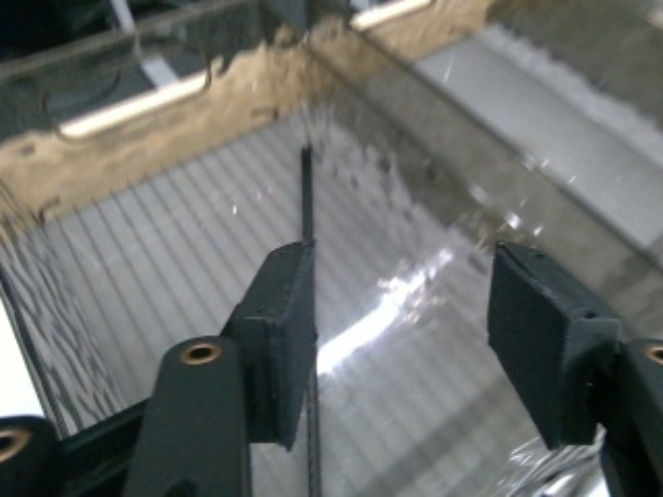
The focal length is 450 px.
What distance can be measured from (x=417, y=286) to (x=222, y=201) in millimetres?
119

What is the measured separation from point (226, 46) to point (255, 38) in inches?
0.67

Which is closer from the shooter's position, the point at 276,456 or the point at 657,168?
the point at 276,456

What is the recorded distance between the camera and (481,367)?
0.207 meters

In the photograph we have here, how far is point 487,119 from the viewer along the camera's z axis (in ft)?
0.986

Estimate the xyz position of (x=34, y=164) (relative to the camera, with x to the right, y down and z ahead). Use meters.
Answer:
(-0.152, -0.043, 0.241)

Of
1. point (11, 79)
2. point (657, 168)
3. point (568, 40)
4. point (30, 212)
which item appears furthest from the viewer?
point (568, 40)

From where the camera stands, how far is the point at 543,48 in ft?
1.063

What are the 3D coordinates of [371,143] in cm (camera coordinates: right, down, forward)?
(2.0, -5.0, 21.5)

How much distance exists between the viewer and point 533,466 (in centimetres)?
18.4

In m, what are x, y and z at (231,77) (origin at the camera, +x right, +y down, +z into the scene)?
(-0.058, -0.100, 0.267)

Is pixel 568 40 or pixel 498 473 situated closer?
pixel 498 473

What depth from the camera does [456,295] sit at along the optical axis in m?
0.218

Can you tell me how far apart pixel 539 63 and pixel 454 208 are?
0.697ft

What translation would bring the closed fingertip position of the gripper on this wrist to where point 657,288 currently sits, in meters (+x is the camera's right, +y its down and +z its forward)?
(0.098, 0.007, 0.038)

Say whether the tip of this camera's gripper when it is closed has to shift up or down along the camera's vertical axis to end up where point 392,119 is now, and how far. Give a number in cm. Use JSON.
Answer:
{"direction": "up", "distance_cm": 6.3}

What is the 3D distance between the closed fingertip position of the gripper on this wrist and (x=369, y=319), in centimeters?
11.1

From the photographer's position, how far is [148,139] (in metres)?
0.265

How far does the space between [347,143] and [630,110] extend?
0.207 meters

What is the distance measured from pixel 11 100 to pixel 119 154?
0.180ft

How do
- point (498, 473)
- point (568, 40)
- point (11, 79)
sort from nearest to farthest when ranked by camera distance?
1. point (498, 473)
2. point (11, 79)
3. point (568, 40)

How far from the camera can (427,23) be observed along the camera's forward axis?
328 millimetres

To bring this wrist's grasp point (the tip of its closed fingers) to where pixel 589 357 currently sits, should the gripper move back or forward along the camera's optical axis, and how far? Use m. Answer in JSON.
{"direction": "back", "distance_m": 0.044}

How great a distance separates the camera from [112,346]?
0.710 feet

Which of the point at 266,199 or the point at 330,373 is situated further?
the point at 266,199

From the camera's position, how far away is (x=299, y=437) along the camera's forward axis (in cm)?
19.3

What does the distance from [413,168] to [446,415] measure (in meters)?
0.110
